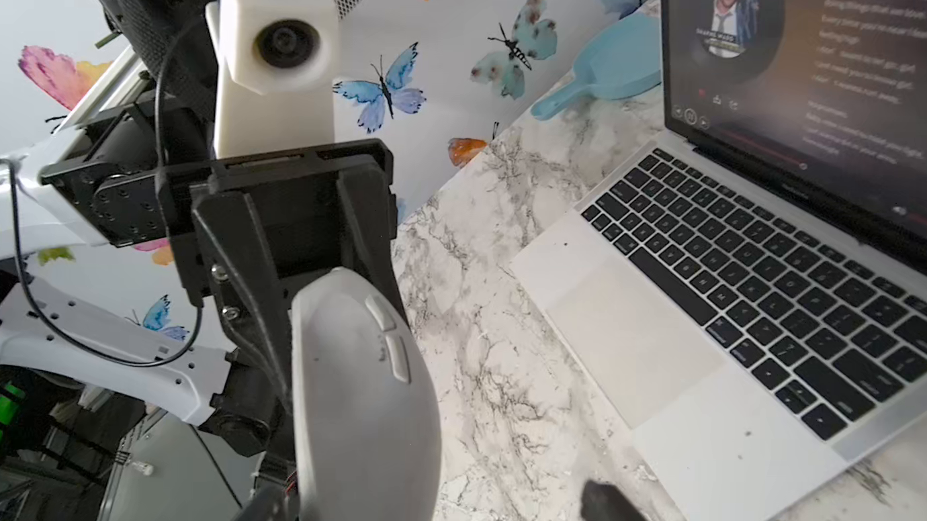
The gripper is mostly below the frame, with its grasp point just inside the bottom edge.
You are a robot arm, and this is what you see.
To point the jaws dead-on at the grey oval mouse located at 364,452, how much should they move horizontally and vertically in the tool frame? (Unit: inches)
Left 0.6 inches, then up 0.1 inches.
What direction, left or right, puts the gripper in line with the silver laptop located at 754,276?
Right.
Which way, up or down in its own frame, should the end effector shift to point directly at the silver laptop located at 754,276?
Down.
